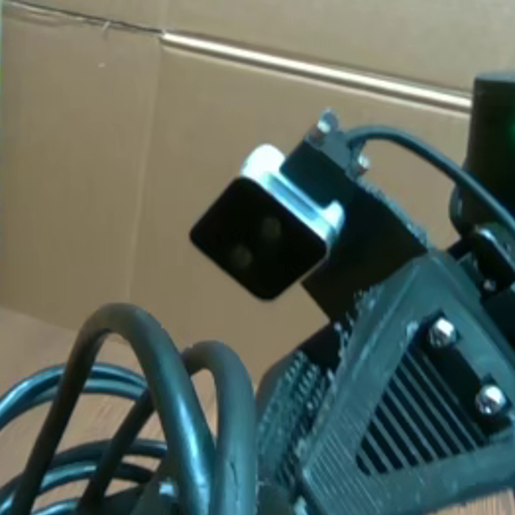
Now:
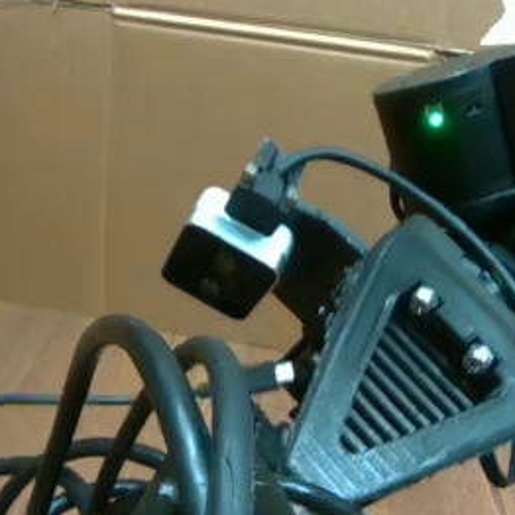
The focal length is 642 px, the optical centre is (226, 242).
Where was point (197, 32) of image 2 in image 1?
[246, 64]
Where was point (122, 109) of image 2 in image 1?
[163, 135]
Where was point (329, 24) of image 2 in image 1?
[382, 67]
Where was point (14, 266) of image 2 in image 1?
[41, 281]
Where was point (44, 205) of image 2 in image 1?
[76, 223]
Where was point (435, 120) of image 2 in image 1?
moved
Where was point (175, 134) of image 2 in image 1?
[214, 165]
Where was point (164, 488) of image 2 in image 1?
on the gripper
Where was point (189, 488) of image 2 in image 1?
on the gripper
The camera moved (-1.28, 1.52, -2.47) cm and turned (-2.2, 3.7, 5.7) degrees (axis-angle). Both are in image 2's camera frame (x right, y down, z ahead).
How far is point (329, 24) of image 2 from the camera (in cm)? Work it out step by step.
In image 1: (382, 67)
Lens distortion: small
Corrected for the turn = (382, 67) rotated by (2.2, -3.7, -5.7) degrees = (321, 30)
Disparity in x = 321 - 329 = -8 px, too small to triangulate
Estimated depth ~ 72.8 cm
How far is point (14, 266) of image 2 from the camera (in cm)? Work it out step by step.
In image 1: (41, 281)
Lens distortion: small
Corrected for the turn = (41, 281) rotated by (2.2, -3.7, -5.7) degrees = (-1, 277)
Disparity in x = -1 - 14 = -15 px
Pixels from centre = -1 - 226 = -227 px
Depth = (focal length * move right - pixels from centre * move ahead) / disparity = (642 * (-1.28) - (-227) * (-2.47)) / (-15) = (-821.76 - 560.69) / (-15) = -1382.45 / (-15) = 92.2 cm
